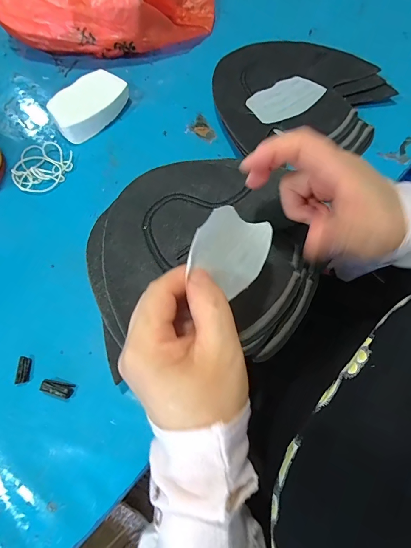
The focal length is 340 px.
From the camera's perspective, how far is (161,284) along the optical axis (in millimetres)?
202

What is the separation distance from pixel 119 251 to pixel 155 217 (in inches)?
1.84

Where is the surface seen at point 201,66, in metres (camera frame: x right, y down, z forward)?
(-0.006, -0.284, 0.461)

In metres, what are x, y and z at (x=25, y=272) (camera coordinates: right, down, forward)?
(-0.186, -0.001, 0.348)

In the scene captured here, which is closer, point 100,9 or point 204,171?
point 204,171

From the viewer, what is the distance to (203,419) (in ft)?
0.57

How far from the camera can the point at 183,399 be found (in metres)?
0.18

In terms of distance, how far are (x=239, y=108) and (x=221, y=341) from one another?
12.69 inches

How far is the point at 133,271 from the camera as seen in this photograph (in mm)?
295

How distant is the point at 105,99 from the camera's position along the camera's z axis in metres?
0.40

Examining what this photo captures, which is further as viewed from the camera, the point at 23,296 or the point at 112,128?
the point at 112,128

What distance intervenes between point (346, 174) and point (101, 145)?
30.2 cm

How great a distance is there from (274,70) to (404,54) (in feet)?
0.63

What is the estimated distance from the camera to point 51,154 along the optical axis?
0.40 metres

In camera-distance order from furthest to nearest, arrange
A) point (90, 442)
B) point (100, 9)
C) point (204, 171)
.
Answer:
point (100, 9) > point (204, 171) > point (90, 442)

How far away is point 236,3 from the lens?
19.91 inches

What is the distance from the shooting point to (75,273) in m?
0.35

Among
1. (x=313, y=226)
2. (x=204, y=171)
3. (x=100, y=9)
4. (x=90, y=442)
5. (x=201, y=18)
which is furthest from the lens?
(x=201, y=18)

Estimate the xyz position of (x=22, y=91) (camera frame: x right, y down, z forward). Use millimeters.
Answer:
(-237, -236, 437)

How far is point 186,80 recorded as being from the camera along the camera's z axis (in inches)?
17.66

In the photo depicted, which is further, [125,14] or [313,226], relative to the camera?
[125,14]

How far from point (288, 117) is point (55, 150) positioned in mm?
279

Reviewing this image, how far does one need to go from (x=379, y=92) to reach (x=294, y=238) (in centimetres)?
24.6
